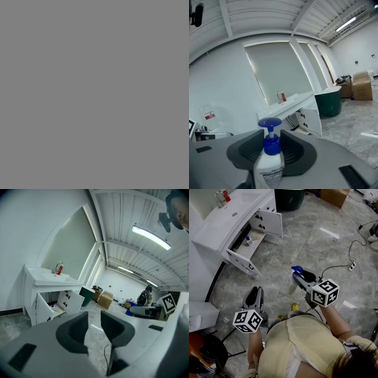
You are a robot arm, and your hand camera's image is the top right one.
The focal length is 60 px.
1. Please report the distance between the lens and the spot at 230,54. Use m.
0.976 meters
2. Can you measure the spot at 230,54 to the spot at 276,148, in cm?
179.0 centimeters
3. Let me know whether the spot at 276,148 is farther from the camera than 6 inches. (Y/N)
N
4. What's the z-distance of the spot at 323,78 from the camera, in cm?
252.6 centimeters
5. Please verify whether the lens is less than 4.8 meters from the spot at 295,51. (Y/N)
Y
